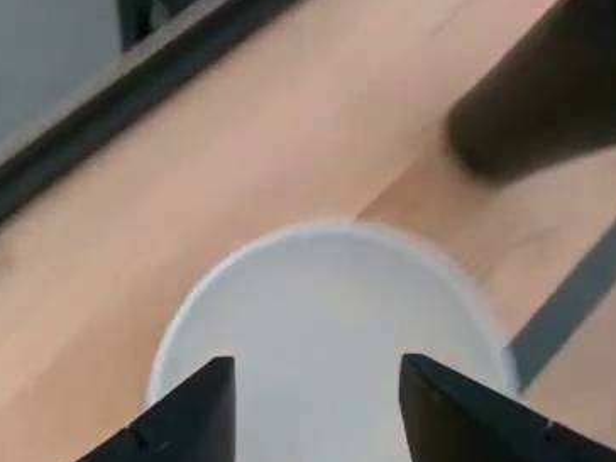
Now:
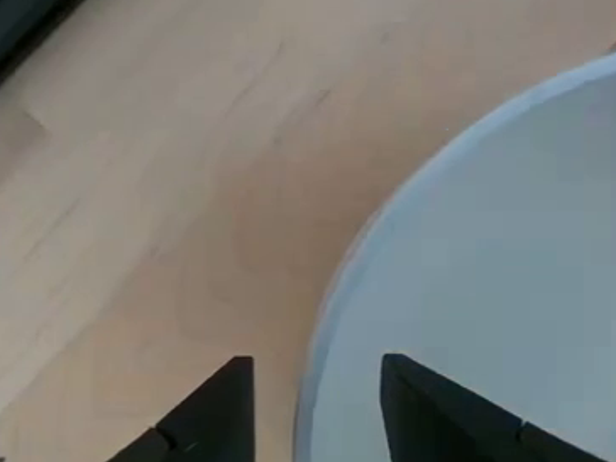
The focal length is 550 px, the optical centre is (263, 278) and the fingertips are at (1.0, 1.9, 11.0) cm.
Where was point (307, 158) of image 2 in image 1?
[175, 287]
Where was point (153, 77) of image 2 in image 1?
[89, 232]
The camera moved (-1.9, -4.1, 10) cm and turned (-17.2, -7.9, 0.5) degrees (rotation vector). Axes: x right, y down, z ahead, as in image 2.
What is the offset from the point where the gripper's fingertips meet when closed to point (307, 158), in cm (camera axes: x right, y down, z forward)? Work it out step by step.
In image 1: (175, 287)
Lens distortion: small
Corrected for the turn = (175, 287) rotated by (17.2, 7.9, -0.5) degrees = (249, 119)
Parallax in x = 249 − 307 = -58 px
Pixels from centre = 249 − 263 = -14 px
Depth = (focal length × move right − pixels from centre × move ahead) ÷ parallax = (550 × (-1.9) − (-14) × 10) ÷ (-58) = (-1045 − (-140)) ÷ (-58) = -905 ÷ (-58) = 15.6 cm
Right of the camera = (x − centre x) × depth ÷ focal length = (307 − 263) × 15.6 ÷ 550 = 1.2 cm
Down from the camera = (y − centre y) × depth ÷ focal length = (158 − 278) × 15.6 ÷ 550 = -3.4 cm
From the fingertips = (right, down, depth) − fingertips = (1.2, -3.4, 15.6) − (1.0, 1.9, 11.0) = (0.2, -5.3, 4.6) cm
Between the fingers? no
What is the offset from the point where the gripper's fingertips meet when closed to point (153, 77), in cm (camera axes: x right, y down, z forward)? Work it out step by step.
In image 1: (89, 232)
Lens distortion: small, but there's too little parallax to triangulate reliably
Depth by eye ≈ 14.7 cm
Right of the camera = (x − centre x) × depth ÷ focal length = (153 − 263) × 14.7 ÷ 550 = -2.9 cm
Down from the camera = (y − centre y) × depth ÷ focal length = (77 − 278) × 14.7 ÷ 550 = -5.4 cm
From the fingertips = (right, down, depth) − fingertips = (-2.9, -5.4, 14.7) − (1.0, 1.9, 11.0) = (-3.9, -7.3, 3.7) cm
Between the fingers? no
